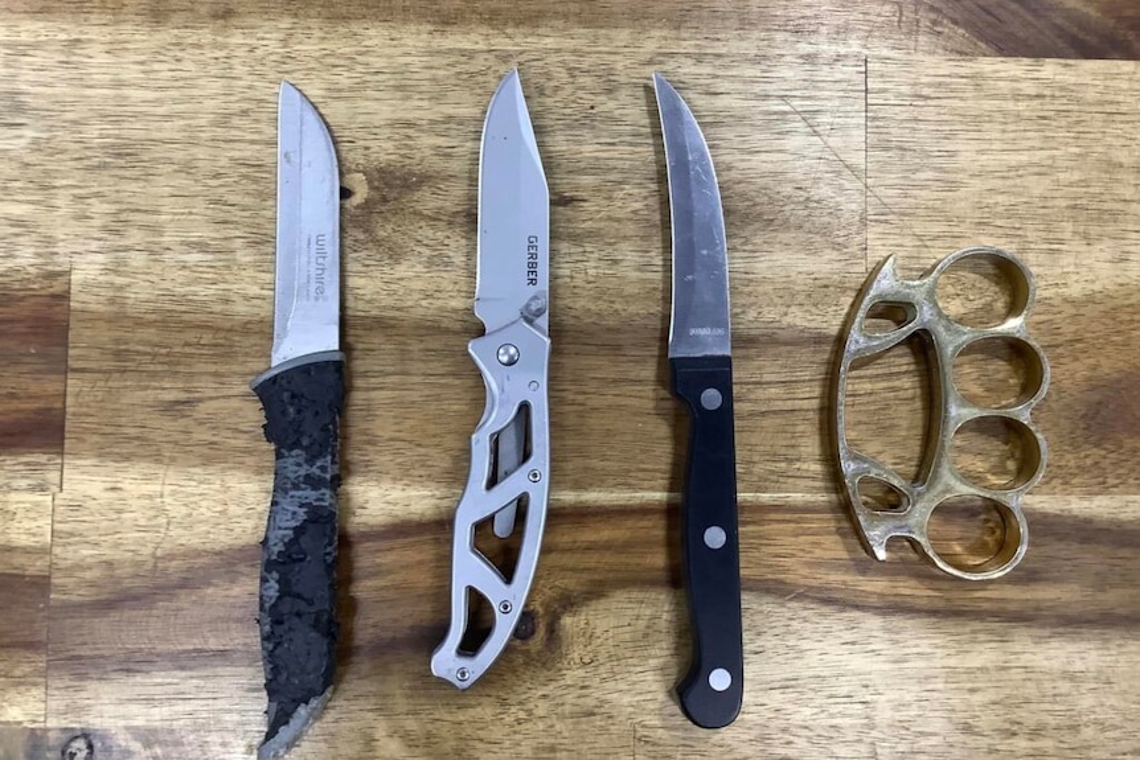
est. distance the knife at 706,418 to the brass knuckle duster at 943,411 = 0.080 meters
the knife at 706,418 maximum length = 0.210 meters
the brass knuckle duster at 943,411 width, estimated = 0.068 meters
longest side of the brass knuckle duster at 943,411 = 0.102 meters
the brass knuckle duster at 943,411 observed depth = 0.425 meters
